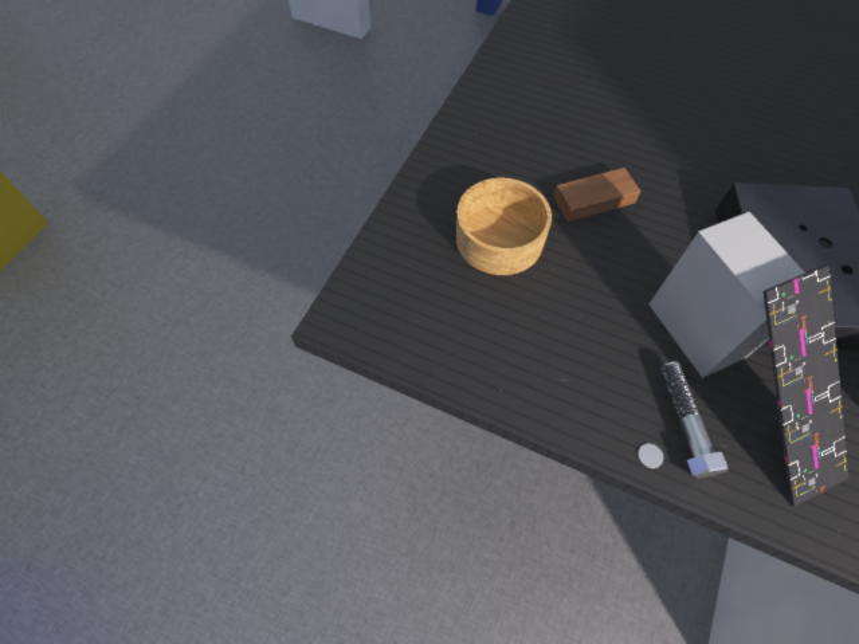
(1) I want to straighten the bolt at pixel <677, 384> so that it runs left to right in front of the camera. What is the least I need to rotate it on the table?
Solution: 82 deg.
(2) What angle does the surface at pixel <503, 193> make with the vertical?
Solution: 1 deg.
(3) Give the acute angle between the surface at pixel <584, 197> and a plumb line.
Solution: 89 deg.
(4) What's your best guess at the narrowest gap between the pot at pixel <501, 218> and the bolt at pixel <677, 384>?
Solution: 18 cm.
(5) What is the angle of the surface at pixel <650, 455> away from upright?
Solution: 90 deg.
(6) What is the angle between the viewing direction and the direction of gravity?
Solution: 29 deg.
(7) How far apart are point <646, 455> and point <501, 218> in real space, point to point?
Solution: 32 cm.
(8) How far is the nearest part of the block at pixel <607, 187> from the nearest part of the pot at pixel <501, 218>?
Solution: 4 cm.
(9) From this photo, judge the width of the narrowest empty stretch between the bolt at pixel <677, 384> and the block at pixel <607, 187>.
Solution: 21 cm.
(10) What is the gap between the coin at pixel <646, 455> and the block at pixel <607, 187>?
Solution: 28 cm.
